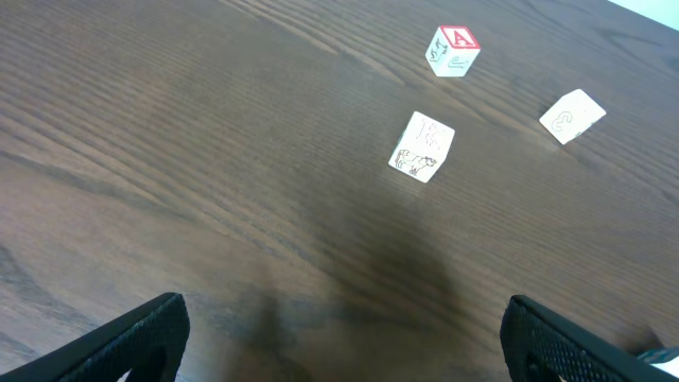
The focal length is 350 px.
[request] If the cube at (576, 111) were nudged slightly rightward in the image, would it get farther sideways from the block at (420, 153)?
[A] yes [B] no
[reply] A
[request] Someone who gets it right says the block at (420, 153) is on which side of the gripper in the camera view, left or right?
[A] left [B] right
[reply] B
[request] Going by the picture, should the cube at (576, 111) be shifted right or left to make it less off-centre?
[A] right [B] left
[reply] B
